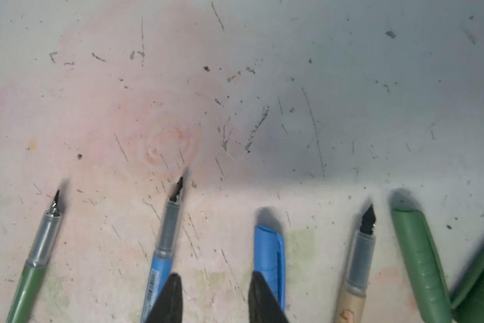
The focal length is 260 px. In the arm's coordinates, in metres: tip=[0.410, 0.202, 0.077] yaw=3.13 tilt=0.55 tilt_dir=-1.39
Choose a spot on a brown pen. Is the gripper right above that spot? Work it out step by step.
Brown pen: at (357, 264)
Where the gripper would land: (222, 233)
Offset right in the image ~ 0.072 m
Offset up in the image ~ -0.011 m
Image right, in the arm's axes = (cos(yaw), sin(yaw)) = (cos(3.13), sin(3.13)) = (-1.000, 0.012)
Image up, in the arm's axes = (-sin(yaw), cos(yaw)) = (-0.012, -1.000)
Move = offset right * image right + offset up * image up = 0.072 * (-1.000, 0.012) + (-0.011) * (-0.012, -1.000) = (-0.072, 0.012) m
Goal = tip + move = (0.410, 0.202) + (-0.072, 0.012) = (0.338, 0.214) m
Length of the move = sqrt((-0.072)**2 + 0.012**2) = 0.073 m
Lined up (within 0.02 m)? 0.073 >= 0.02, so no
